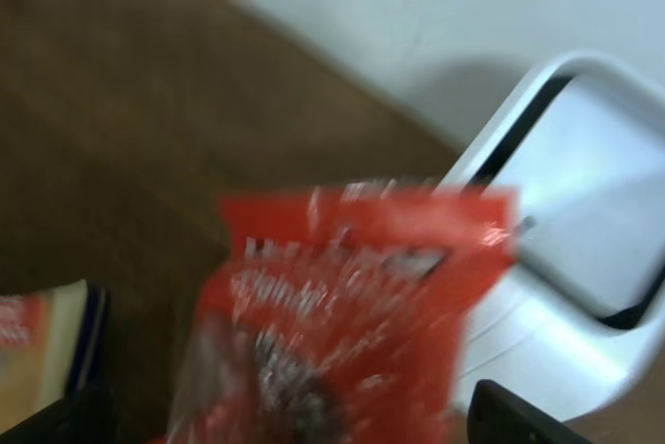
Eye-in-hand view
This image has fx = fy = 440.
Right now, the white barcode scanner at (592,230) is 129 millimetres from the gripper tips.
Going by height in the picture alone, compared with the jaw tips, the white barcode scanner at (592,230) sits higher.
